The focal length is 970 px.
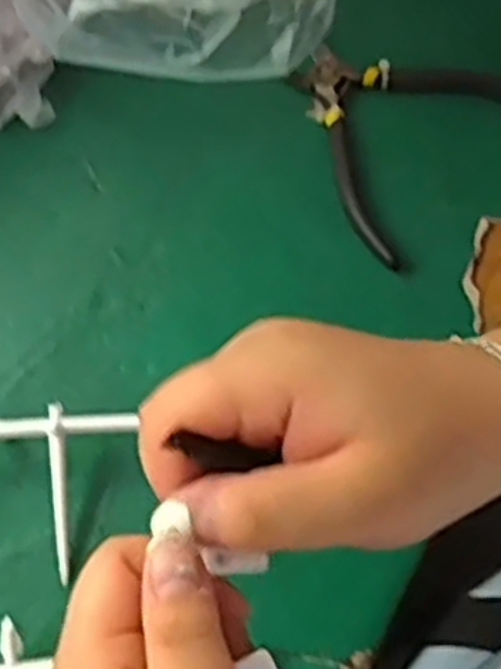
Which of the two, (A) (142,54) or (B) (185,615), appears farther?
(A) (142,54)

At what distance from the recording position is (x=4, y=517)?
422 millimetres

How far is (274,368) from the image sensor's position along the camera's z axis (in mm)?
283

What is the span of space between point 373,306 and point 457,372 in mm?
142

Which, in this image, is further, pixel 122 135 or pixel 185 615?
pixel 122 135

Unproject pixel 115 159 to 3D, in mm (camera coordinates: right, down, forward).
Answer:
(-66, -85, 466)

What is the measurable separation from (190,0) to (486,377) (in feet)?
0.61

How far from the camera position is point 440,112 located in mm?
471

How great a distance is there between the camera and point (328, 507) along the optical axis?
27.6cm

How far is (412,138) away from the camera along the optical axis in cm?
46.6

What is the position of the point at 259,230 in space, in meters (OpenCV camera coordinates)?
(0.004, -0.049, 0.456)

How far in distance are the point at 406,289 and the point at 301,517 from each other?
0.636 ft

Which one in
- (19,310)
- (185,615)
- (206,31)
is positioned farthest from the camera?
(19,310)

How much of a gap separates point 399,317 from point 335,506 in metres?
0.18

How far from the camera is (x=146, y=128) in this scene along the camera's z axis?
47.2 cm

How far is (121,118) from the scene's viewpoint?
47.3 centimetres

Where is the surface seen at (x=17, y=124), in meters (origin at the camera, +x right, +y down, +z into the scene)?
(-0.114, -0.103, 0.468)

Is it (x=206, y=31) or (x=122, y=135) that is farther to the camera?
(x=122, y=135)

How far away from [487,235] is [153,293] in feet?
0.52

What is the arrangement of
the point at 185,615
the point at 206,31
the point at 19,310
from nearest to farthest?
the point at 185,615 < the point at 206,31 < the point at 19,310

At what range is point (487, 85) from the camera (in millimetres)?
475

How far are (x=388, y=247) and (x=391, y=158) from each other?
4.5 centimetres

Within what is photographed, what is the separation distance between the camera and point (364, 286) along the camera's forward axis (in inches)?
17.57
